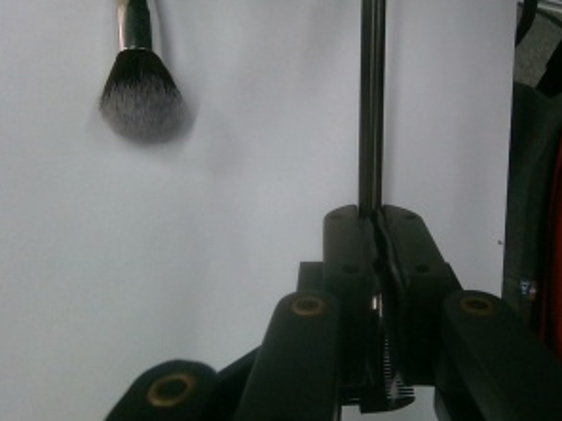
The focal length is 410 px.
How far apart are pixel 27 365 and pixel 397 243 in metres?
0.153

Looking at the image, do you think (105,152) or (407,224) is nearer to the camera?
(407,224)

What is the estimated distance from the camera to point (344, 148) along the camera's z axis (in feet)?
0.656

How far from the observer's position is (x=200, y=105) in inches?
8.08

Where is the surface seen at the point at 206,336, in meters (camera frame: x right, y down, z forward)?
(-0.030, 0.051, 0.171)

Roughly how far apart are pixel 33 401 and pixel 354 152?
0.542 feet

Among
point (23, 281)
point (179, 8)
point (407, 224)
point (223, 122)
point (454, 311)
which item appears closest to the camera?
point (454, 311)

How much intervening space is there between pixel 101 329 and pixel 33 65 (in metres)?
0.129

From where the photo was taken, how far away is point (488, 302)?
6.9 centimetres

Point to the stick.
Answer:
(369, 101)

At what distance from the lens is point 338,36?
22.2cm

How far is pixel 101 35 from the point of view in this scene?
0.707 ft

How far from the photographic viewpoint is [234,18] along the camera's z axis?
0.223 meters

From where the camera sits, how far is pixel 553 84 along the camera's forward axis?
0.435 metres

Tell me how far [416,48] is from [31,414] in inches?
9.51

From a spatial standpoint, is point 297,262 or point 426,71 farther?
point 426,71

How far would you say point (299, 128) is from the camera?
20.3cm

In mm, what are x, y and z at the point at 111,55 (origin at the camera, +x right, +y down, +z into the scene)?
(-82, -75, 212)
